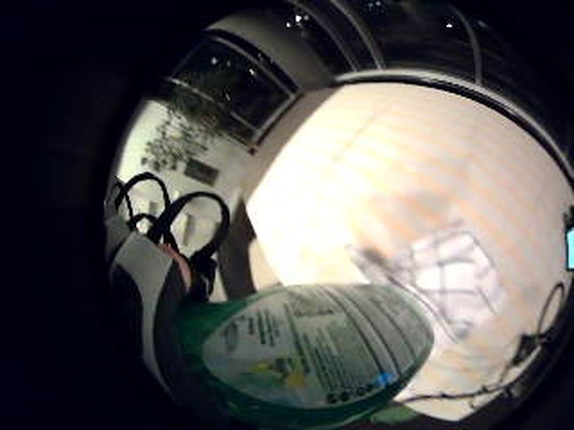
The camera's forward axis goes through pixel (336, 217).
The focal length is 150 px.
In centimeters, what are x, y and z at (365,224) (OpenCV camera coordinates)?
(6.6, 1.9, 33.6)

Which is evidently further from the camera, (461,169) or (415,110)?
(415,110)

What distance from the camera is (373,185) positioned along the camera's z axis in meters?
0.355

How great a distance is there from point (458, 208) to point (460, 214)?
0.040 feet

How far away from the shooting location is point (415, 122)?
0.335m

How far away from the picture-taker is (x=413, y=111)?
34.6cm

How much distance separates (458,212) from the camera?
230 millimetres

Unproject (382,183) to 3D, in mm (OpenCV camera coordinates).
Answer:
(113, -81, 342)

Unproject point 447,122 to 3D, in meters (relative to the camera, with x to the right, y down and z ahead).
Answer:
(0.315, -0.268, 0.279)

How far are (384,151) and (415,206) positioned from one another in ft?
0.600

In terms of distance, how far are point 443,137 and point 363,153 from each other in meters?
0.240

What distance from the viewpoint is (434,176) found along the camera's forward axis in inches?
10.88

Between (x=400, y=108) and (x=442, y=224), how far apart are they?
0.406 metres

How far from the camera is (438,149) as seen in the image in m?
0.284

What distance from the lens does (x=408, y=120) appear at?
1.147 ft

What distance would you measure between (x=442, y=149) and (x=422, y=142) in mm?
57

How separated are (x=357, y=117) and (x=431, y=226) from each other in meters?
0.460

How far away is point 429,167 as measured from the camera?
288mm

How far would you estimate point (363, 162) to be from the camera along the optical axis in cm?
39.5
